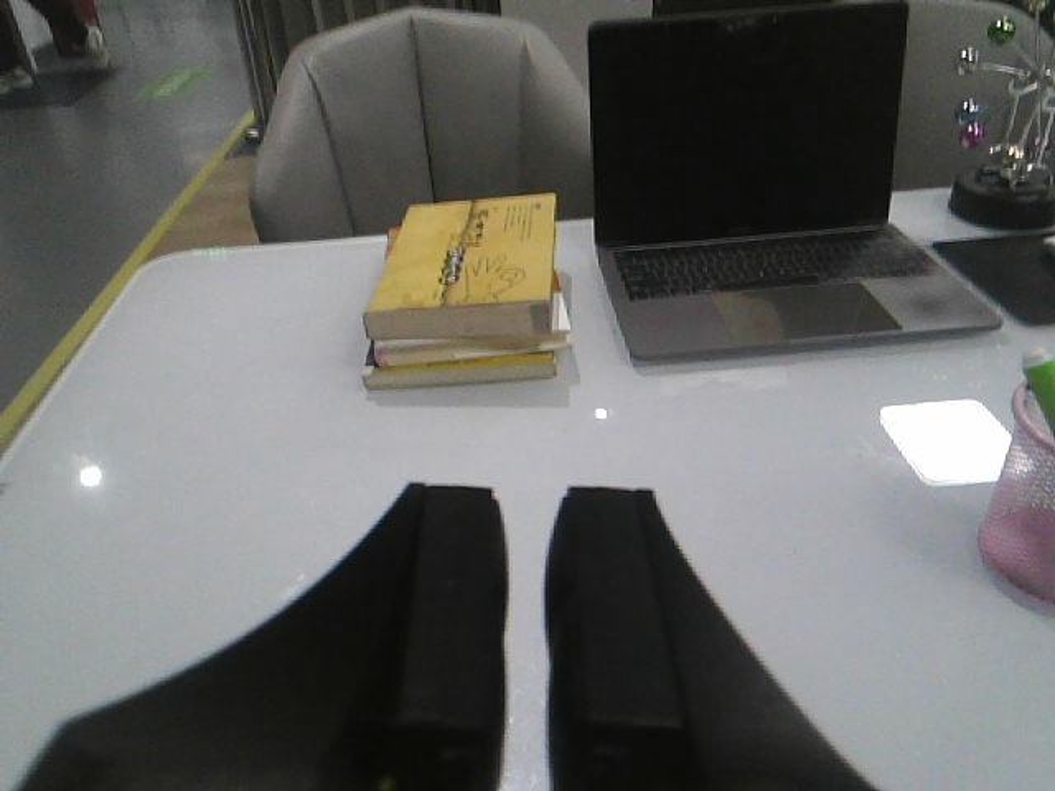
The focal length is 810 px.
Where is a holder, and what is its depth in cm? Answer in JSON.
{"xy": [1022, 518], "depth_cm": 43.4}
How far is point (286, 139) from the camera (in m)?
1.032
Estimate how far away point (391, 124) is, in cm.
110.0
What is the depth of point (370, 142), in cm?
109.7
